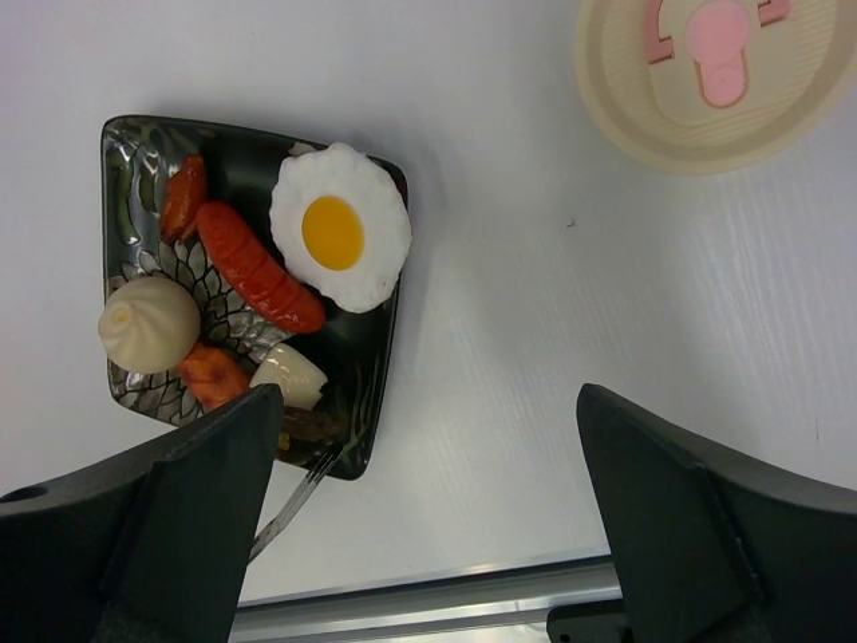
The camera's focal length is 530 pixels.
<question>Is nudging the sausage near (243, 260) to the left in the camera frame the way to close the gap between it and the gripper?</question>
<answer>no</answer>
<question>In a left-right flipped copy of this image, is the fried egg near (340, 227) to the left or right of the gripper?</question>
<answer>right</answer>
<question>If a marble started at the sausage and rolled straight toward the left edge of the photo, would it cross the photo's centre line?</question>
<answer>no</answer>
